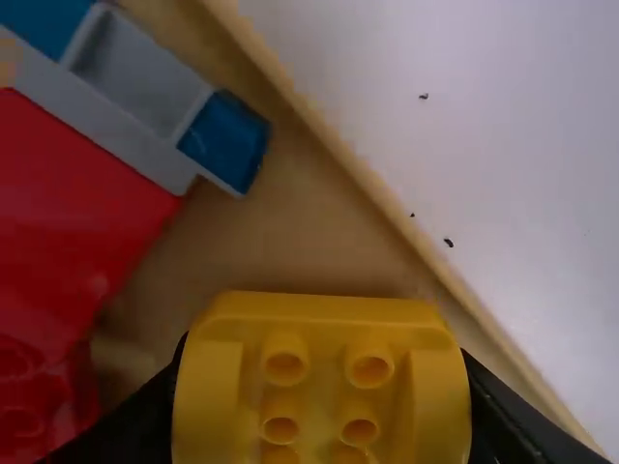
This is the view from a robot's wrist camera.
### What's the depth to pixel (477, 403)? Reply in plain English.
The depth of pixel (477, 403) is 6.8 cm.

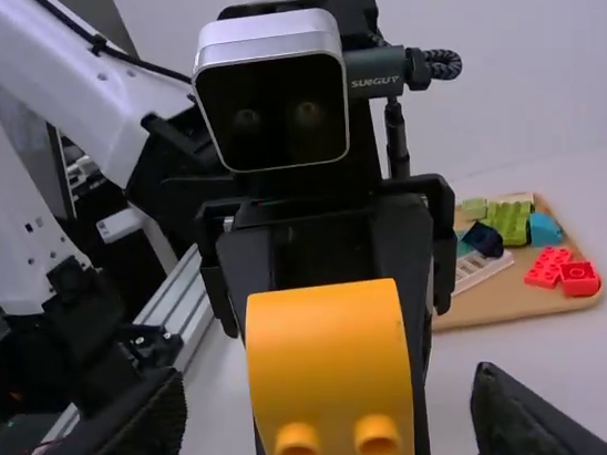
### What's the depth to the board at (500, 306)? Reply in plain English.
The depth of the board at (500, 306) is 46.3 cm.

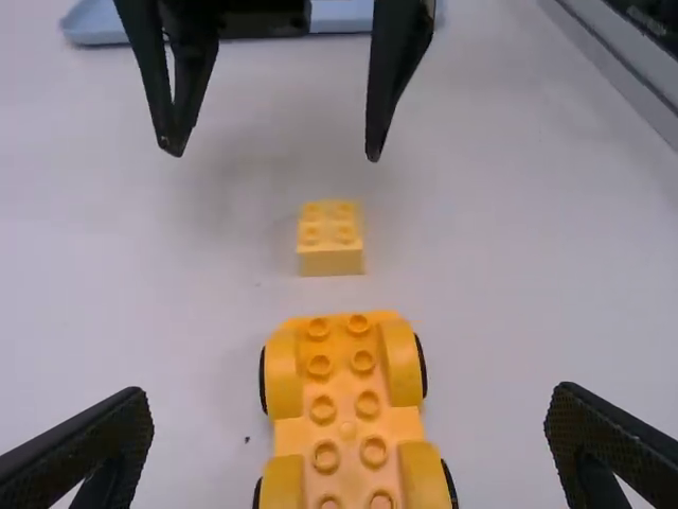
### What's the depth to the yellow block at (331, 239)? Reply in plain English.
The depth of the yellow block at (331, 239) is 20.6 cm.

